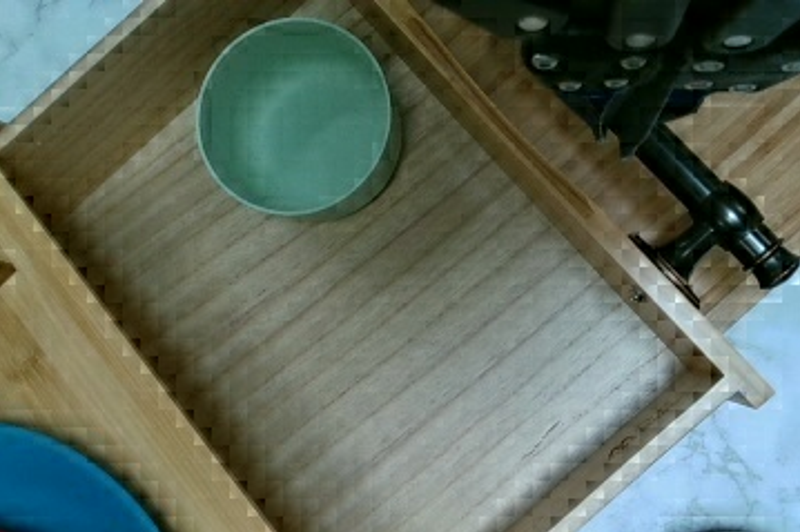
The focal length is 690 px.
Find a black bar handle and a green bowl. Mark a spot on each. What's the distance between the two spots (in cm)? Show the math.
Black bar handle: pixel (711, 219), depth ≈ 34.9 cm
Green bowl: pixel (297, 119), depth ≈ 43.0 cm
Difference across the image ≈ 24.1 cm
Depth difference = 43.0 − 34.9 = 8.1 cm
Distance = √(difference across the image² + depth difference²) = √(24.1² + 8.1²) = 25.4 cm
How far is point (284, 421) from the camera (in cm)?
42.0
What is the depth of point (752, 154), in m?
0.423
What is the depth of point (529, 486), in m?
0.404
